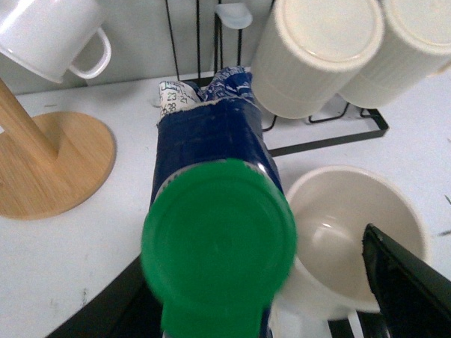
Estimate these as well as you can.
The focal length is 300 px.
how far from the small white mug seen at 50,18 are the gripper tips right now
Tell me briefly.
19.8 cm from the fingertips.
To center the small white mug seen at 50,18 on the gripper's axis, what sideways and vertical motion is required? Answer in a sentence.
Move 13.1 cm left and 5.5 cm up.
